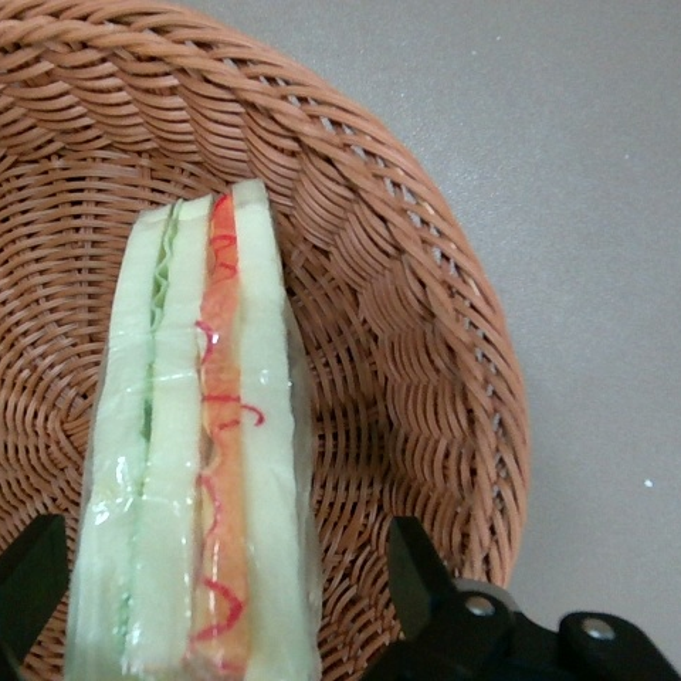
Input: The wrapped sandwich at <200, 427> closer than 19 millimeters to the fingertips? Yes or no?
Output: no
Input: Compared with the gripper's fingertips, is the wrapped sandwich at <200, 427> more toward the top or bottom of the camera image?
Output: top
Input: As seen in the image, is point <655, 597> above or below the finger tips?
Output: below
